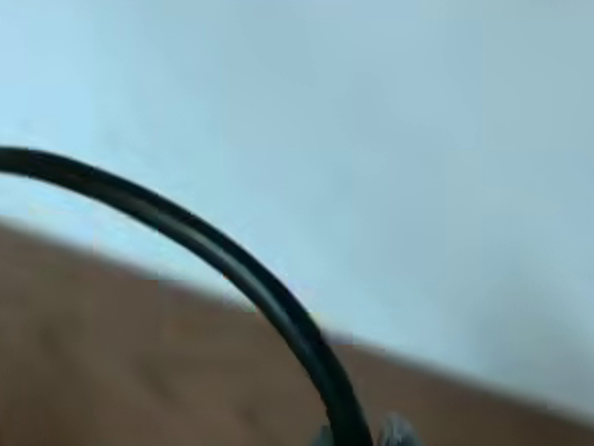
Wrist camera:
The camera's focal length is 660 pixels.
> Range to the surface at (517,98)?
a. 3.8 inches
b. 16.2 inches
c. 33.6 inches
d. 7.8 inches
b
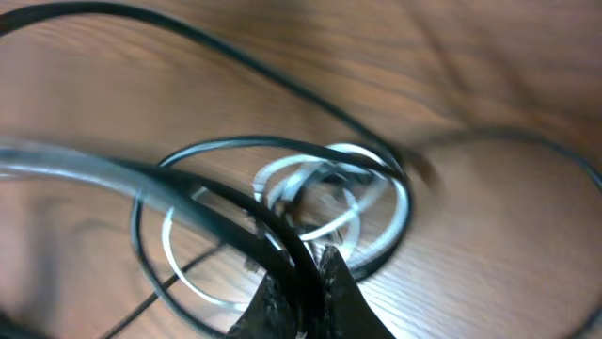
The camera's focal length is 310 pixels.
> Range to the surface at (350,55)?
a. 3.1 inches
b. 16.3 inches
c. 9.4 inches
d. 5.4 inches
c
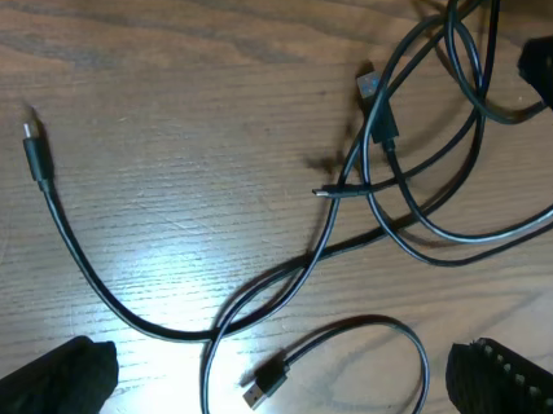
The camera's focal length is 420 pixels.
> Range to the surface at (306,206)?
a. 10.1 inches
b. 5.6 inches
a
